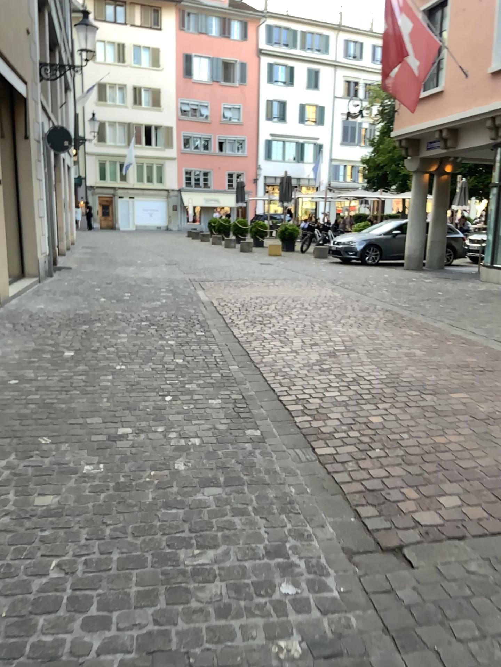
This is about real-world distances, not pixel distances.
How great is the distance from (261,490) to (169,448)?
0.69 metres

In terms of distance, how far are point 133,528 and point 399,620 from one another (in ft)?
3.58

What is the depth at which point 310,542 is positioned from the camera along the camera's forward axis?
2277 mm

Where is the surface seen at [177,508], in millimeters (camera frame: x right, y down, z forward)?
(-322, 813, 2488)

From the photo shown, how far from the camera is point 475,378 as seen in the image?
4.56m

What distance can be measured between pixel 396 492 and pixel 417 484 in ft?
0.47

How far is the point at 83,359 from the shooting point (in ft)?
15.7

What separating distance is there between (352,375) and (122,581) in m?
3.02

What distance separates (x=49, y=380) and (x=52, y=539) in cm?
222

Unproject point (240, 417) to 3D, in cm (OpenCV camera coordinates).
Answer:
(-6, 61, 373)

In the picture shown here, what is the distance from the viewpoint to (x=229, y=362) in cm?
497

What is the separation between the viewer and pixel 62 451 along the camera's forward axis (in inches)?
120

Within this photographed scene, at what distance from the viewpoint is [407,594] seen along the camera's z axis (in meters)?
1.97

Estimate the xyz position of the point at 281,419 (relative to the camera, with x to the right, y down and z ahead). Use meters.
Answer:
(0.21, 0.62, 3.70)

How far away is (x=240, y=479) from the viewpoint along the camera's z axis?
2.81m

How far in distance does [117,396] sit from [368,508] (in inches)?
82.0

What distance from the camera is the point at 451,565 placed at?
2.13 m

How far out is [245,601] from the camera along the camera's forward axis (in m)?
1.89
